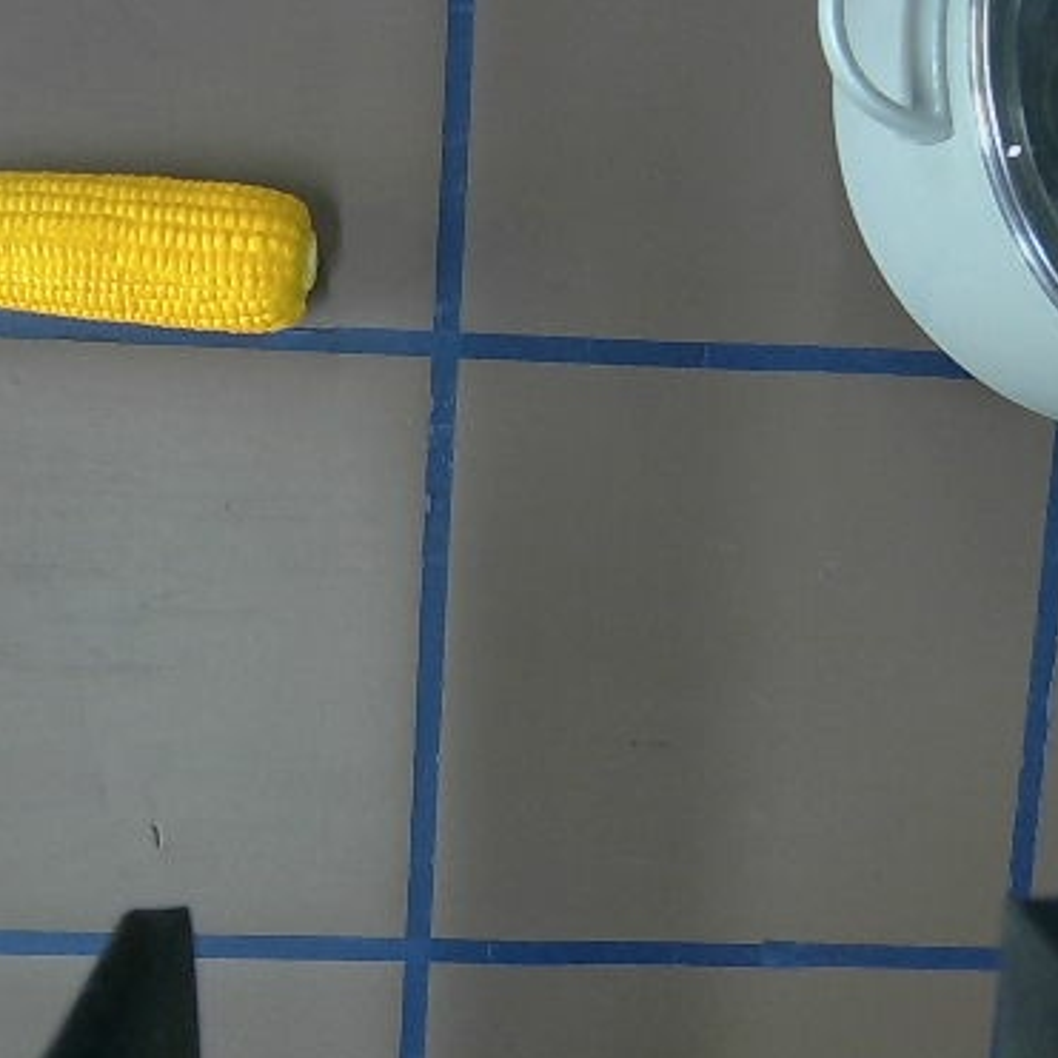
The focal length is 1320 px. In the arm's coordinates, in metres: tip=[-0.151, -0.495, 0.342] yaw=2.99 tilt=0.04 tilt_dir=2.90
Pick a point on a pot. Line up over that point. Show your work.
Pot: at (936, 198)
Going straight down, the gripper lands at: (480, 511)
Gap right in the image ≈ 0.132 m
Gap up in the image ≈ 0.108 m
Image right, in the arm's axes = (cos(yaw), sin(yaw)) = (cos(2.99), sin(2.99)) = (-0.989, 0.151)
Image up, in the arm's axes = (-sin(yaw), cos(yaw)) = (-0.151, -0.989)
Move = gap right × image right + gap up × image up = 0.132 × (-0.989, 0.151) + 0.108 × (-0.151, -0.989) = (-0.147, -0.087) m
New position = tip + move = (-0.151, -0.495) + (-0.147, -0.087) = (-0.298, -0.582) m
Distance to move = √((-0.147)² + (-0.087)²) = 0.171 m
Lined up before moving (within 0.02 m)? 0.171 ≥ 0.02, so no
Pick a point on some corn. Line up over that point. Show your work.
Corn: at (64, 252)
Going straight down, the gripper lands at: (480, 511)
Gap right in the image ≈ -0.139 m
Gap up in the image ≈ 0.096 m
Image right, in the arm's axes = (cos(yaw), sin(yaw)) = (cos(2.99), sin(2.99)) = (-0.989, 0.151)
Image up, in the arm's axes = (-sin(yaw), cos(yaw)) = (-0.151, -0.989)
Move = gap right × image right + gap up × image up = -0.139 × (-0.989, 0.151) + 0.096 × (-0.151, -0.989) = (0.123, -0.116) m
New position = tip + move = (-0.151, -0.495) + (0.123, -0.116) = (-0.028, -0.611) m
Distance to move = √(0.123² + (-0.116)²) = 0.169 m
Lined up before moving (within 0.02 m)? 0.169 ≥ 0.02, so no
